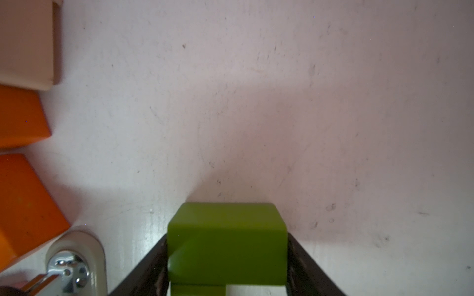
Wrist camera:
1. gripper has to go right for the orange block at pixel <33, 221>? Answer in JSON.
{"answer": false}
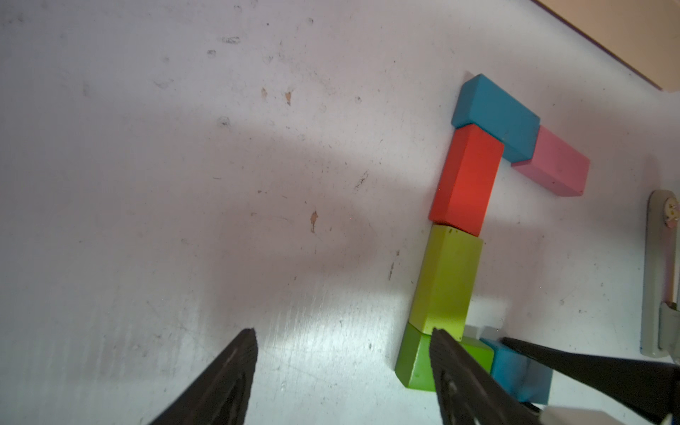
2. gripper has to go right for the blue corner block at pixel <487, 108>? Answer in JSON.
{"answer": true}
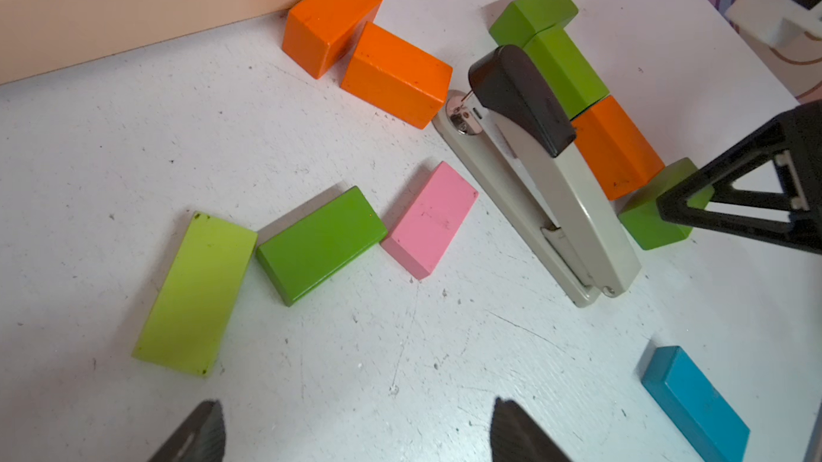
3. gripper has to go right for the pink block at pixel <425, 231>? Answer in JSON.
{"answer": true}
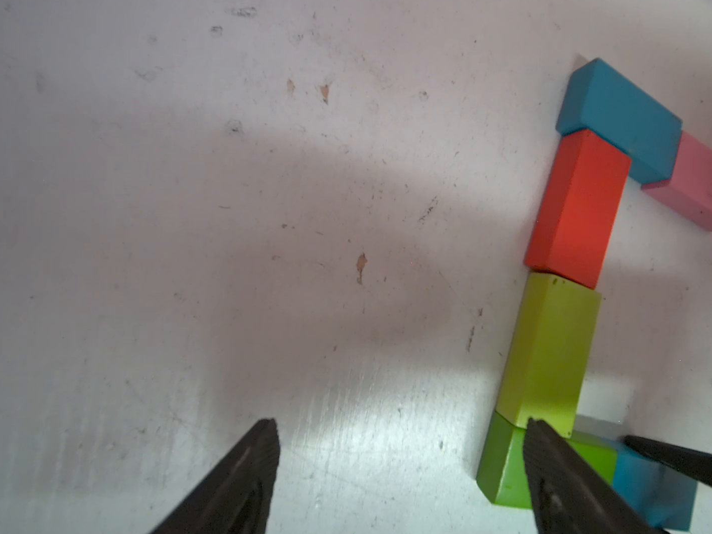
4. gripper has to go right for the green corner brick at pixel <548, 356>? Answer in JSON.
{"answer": true}
